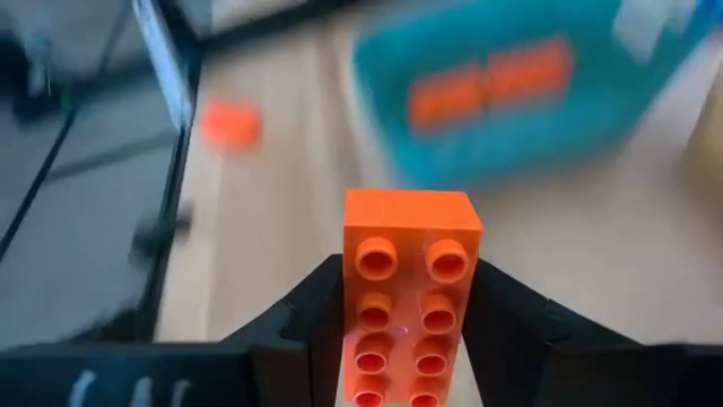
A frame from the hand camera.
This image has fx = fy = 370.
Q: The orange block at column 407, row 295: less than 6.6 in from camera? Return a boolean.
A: True
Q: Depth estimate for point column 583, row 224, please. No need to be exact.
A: Approximately 9 in.
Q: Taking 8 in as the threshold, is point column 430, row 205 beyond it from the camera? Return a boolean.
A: False
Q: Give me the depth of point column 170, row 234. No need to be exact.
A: About 13 in from the camera.
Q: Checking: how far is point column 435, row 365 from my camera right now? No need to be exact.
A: Estimated at 4 in.
